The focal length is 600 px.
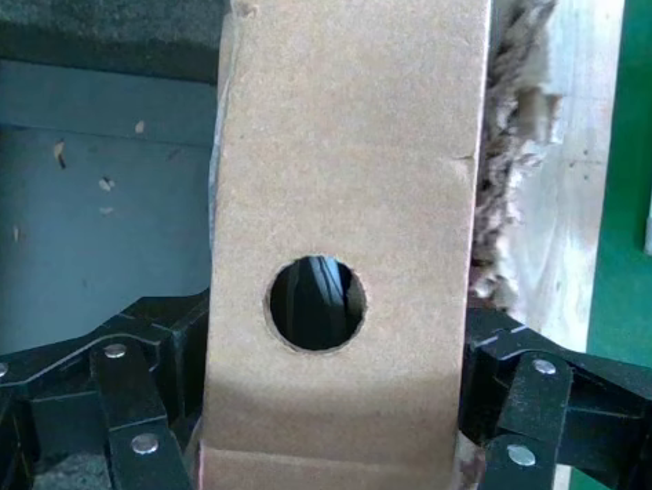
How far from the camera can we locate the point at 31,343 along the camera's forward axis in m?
0.387

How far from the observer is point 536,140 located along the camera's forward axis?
0.556ft

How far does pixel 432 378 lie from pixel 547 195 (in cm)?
90.7

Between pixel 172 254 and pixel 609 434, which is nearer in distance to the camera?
pixel 609 434

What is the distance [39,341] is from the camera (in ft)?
1.271

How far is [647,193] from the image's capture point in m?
1.091

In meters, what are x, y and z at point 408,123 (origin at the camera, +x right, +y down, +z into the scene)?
(0.016, -0.023, 0.118)

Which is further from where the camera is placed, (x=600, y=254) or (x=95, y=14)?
(x=600, y=254)

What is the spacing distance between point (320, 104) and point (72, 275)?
32.2cm

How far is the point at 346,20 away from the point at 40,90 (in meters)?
0.311

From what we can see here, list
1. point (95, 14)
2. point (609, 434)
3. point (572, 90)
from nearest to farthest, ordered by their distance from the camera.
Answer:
1. point (609, 434)
2. point (95, 14)
3. point (572, 90)

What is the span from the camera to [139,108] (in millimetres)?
375

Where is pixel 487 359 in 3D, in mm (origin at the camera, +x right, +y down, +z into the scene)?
(31, 22, 121)

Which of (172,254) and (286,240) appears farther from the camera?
(172,254)

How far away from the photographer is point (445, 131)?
4.65 inches

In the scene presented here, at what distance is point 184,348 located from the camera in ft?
0.392

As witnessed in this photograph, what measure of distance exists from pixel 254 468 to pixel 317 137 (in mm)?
67

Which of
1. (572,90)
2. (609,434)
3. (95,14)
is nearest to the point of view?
(609,434)

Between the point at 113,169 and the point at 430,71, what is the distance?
1.022 feet

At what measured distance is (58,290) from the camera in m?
0.387

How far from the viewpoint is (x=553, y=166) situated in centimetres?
96.7

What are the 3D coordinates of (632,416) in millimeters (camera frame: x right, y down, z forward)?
(52, 29, 107)

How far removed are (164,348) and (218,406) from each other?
0.66 inches
